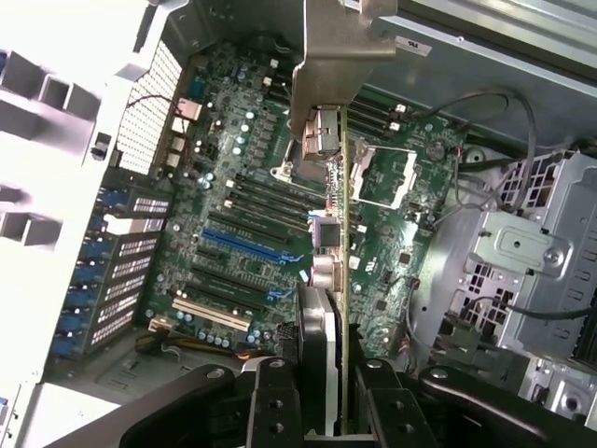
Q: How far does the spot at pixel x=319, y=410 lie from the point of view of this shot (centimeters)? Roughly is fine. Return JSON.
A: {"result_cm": 12}
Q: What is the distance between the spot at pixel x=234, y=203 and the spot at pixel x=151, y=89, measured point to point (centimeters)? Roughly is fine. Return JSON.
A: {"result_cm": 13}
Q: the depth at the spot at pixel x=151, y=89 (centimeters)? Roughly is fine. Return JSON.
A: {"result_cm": 31}
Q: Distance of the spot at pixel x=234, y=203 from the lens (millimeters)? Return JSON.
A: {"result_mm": 390}
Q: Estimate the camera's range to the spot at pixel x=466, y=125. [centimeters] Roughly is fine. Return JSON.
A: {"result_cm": 41}
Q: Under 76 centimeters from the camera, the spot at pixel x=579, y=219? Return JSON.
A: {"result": true}
